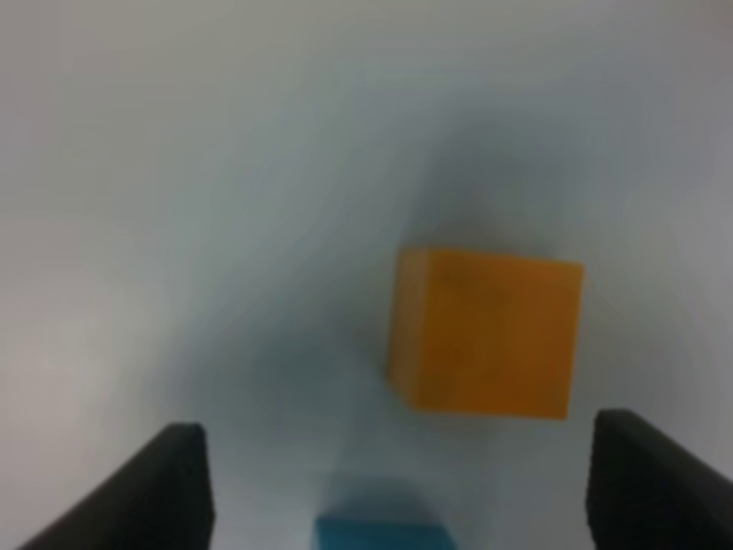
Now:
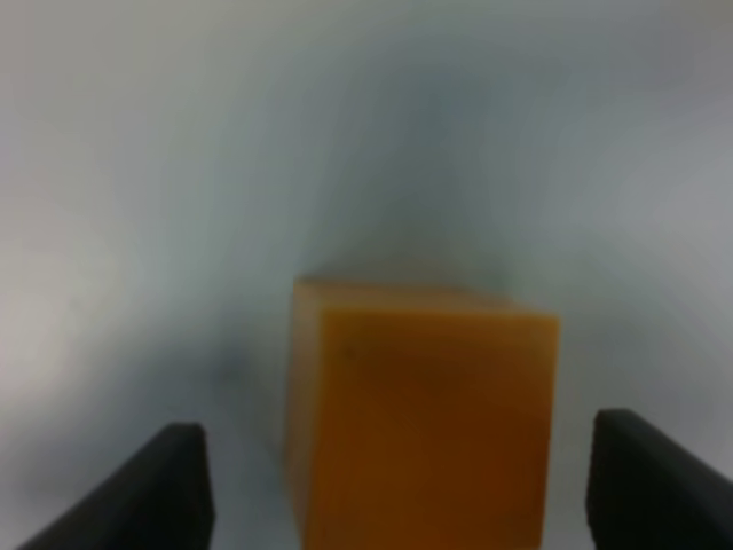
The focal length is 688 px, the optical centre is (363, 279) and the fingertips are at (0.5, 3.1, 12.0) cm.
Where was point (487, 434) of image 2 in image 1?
[532, 335]
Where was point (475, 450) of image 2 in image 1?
[525, 345]
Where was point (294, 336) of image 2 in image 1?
[399, 286]
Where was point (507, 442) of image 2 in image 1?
[546, 342]
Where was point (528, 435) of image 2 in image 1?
[560, 339]
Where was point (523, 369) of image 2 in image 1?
[558, 296]
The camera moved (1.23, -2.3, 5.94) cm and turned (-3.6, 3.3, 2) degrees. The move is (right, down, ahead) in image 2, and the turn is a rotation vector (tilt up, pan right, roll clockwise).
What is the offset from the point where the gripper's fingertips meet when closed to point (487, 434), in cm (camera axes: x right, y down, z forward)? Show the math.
Same point in image 1: (532, 335)
Lens distortion: small
With the camera's turn undone = (532, 335) rotated by (3.6, -3.3, -2) degrees = (491, 286)
Parallax in y = 286 - 434 = -148 px
Pixels from centre = 286 - 279 = 7 px
Depth = (focal length · move down - pixels from centre · move ahead) / parallax = (688 · (-2.3) - 7 · 5.94) / (-148) = (-1582.4 - 41.58) / (-148) = -1623.98 / (-148) = 11.0 cm
Right of the camera = (x - centre x) · depth / focal length = (487 - 363) · 11.0 / 688 = 2.0 cm
Down from the camera = (y - centre y) · depth / focal length = (434 - 279) · 11.0 / 688 = 2.5 cm
Offset = (right, down, depth) - fingertips = (2.0, 2.5, 11.0) - (0.5, 3.1, 12.0) = (1.5, -0.6, -1.0) cm
Between the fingers? yes
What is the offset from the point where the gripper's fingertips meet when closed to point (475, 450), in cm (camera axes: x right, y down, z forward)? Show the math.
Same point in image 1: (525, 345)
Lens distortion: small
With the camera's turn undone = (525, 345) rotated by (3.6, -3.3, -2) degrees = (485, 296)
Parallax in y = 296 - 450 = -154 px
Pixels from centre = 296 - 279 = 17 px
Depth = (focal length · move down - pixels from centre · move ahead) / parallax = (688 · (-2.3) - 17 · 5.94) / (-154) = (-1582.4 - 100.98) / (-154) = -1683.38 / (-154) = 10.9 cm
Right of the camera = (x - centre x) · depth / focal length = (475 - 363) · 10.9 / 688 = 1.8 cm
Down from the camera = (y - centre y) · depth / focal length = (450 - 279) · 10.9 / 688 = 2.7 cm
Offset = (right, down, depth) - fingertips = (1.8, 2.7, 10.9) - (0.5, 3.1, 12.0) = (1.3, -0.4, -1.1) cm
Between the fingers? yes
